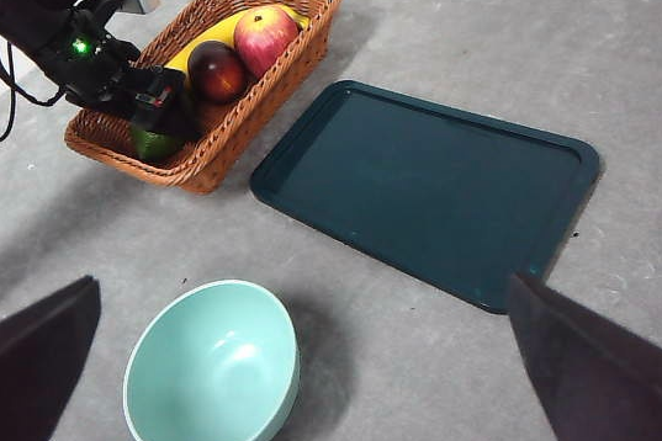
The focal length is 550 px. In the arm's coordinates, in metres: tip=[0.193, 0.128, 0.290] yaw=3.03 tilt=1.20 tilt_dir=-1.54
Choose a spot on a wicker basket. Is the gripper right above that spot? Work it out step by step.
Wicker basket: pixel (268, 86)
Spot straight below the gripper: below the image
Gap right in the image ≈ -0.100 m
Gap up in the image ≈ 0.350 m
Image right, in the arm's axes = (cos(yaw), sin(yaw)) = (cos(3.03), sin(3.03)) = (-0.994, 0.111)
Image up, in the arm's axes = (-sin(yaw), cos(yaw)) = (-0.111, -0.994)
Move = gap right × image right + gap up × image up = -0.100 × (-0.994, 0.111) + 0.350 × (-0.111, -0.994) = (0.061, -0.359) m
New position = tip + move = (0.193, 0.128) + (0.061, -0.359) = (0.254, -0.231) m
Distance to move = √(0.061² + (-0.359)²) = 0.364 m
Lined up (within 0.02 m)? 0.364 ≥ 0.02, so no
